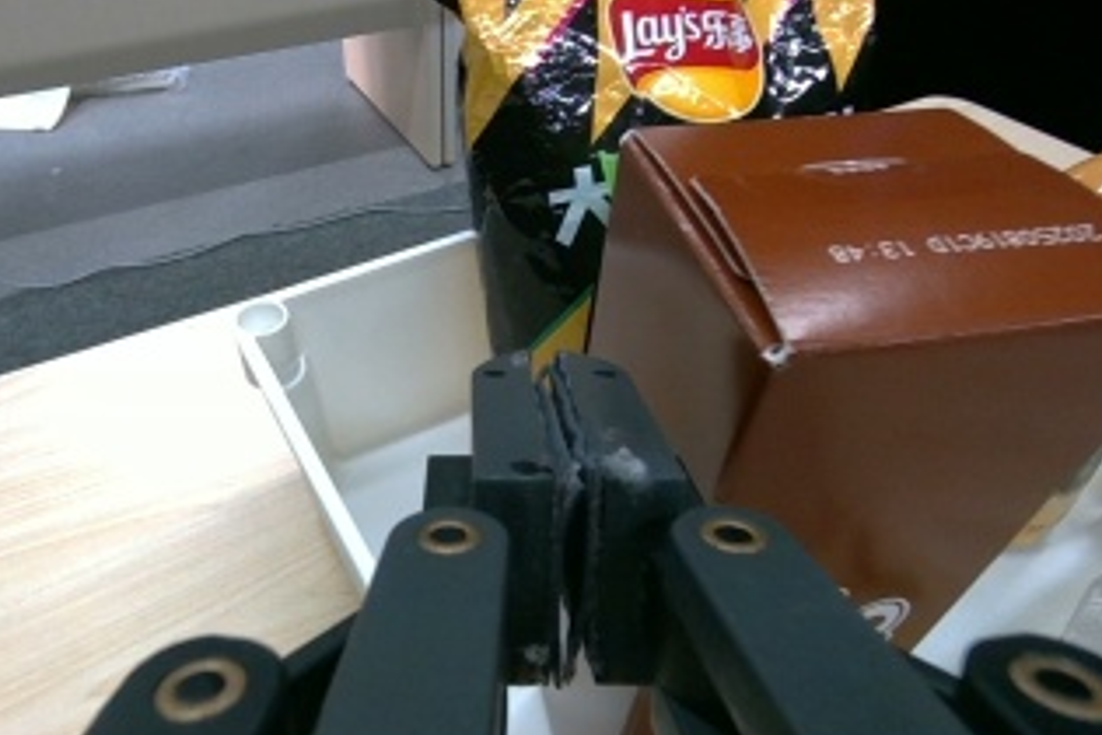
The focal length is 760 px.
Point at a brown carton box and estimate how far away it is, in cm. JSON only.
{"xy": [893, 320], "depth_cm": 7.8}
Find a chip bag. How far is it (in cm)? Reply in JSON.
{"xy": [624, 36], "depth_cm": 21.5}
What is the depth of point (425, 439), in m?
0.311
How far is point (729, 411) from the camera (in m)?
0.075
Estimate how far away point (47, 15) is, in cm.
119.7
